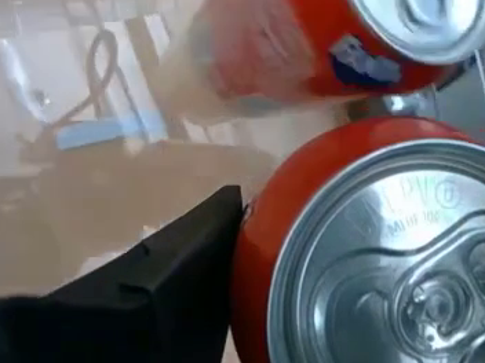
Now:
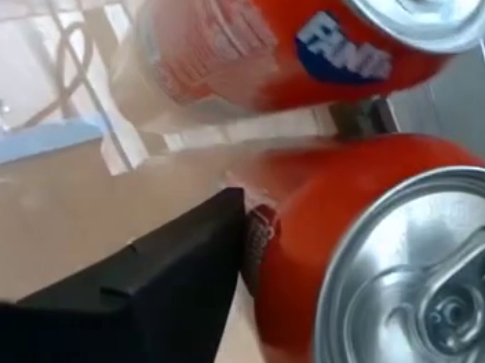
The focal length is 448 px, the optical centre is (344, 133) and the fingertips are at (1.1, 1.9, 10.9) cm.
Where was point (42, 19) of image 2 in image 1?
[86, 28]
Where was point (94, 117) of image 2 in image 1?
[126, 110]
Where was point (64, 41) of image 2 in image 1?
[94, 48]
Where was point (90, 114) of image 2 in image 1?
[123, 107]
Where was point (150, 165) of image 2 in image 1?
[174, 157]
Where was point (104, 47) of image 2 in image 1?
[141, 50]
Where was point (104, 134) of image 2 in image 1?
[133, 128]
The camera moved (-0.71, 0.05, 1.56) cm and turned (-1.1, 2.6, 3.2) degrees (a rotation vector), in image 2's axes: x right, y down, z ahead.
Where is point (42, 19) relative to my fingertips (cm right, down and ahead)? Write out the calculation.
In image 1: (86, 28)
Lens distortion: small
With the camera's turn undone = (86, 28) rotated by (1.1, -2.6, -3.2) degrees = (51, 31)
Parallax in y = 31 - 19 = 12 px
Pixels from centre = 31 - 133 = -102 px
Depth = (focal length * move down - pixels from centre * move ahead) / parallax = (448 * 0.05 - (-102) * 1.56) / 12 = (22.4 - (-159.12)) / 12 = 181.52 / 12 = 15.1 cm
Right of the camera = (x - centre x) * depth / focal length = (42 - 344) * 15.1 / 448 = -10.2 cm
Down from the camera = (y - centre y) * depth / focal length = (19 - 133) * 15.1 / 448 = -3.8 cm
From the fingertips = (right, down, depth) - fingertips = (-10.2, -3.8, 15.1) - (1.1, 1.9, 10.9) = (-11.3, -5.7, 4.2) cm
Between the fingers? no
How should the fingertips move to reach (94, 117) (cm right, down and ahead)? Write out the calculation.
In image 1: (126, 110)
Lens distortion: small
With the camera's turn undone = (126, 110) rotated by (1.1, -2.6, -3.2) degrees = (99, 114)
Parallax in x = 99 - 94 = 5 px, too small to triangulate
Depth: about 16.6 cm
Right of the camera = (x - centre x) * depth / focal length = (94 - 344) * 16.6 / 448 = -9.3 cm
Down from the camera = (y - centre y) * depth / focal length = (117 - 133) * 16.6 / 448 = -0.6 cm
From the fingertips = (right, down, depth) - fingertips = (-9.3, -0.6, 16.6) - (1.1, 1.9, 10.9) = (-10.4, -2.5, 5.7) cm
Between the fingers? no
